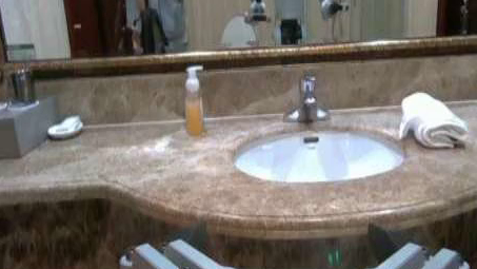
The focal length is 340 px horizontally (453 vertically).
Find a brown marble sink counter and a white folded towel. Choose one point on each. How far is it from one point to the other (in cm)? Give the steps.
Brown marble sink counter: at (119, 177), depth ≈ 80.3 cm
White folded towel: at (432, 121), depth ≈ 85.0 cm
Offset across the image ≈ 77.2 cm
Depth offset = 85.0 - 80.3 = 4.7 cm
Distance = √(offset across the image² + depth offset²) = √(77.2² + 4.7²) = 77.3 cm
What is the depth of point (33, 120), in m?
0.978
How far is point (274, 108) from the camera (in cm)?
113.9
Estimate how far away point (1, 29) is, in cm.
105.7
